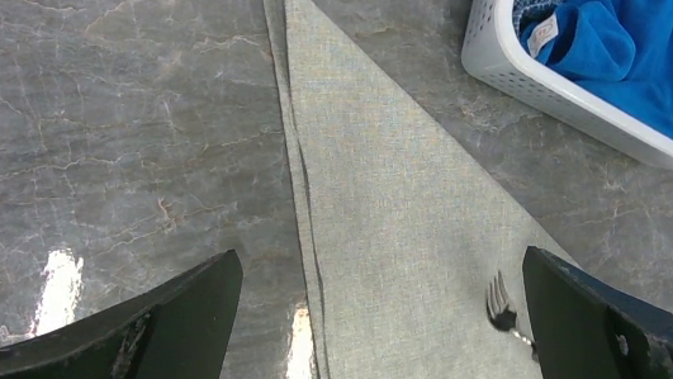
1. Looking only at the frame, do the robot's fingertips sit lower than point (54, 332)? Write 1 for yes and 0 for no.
0
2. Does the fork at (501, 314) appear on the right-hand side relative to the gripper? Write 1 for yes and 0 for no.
1
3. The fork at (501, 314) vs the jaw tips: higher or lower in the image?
lower
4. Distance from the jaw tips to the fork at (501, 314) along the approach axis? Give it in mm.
120 mm
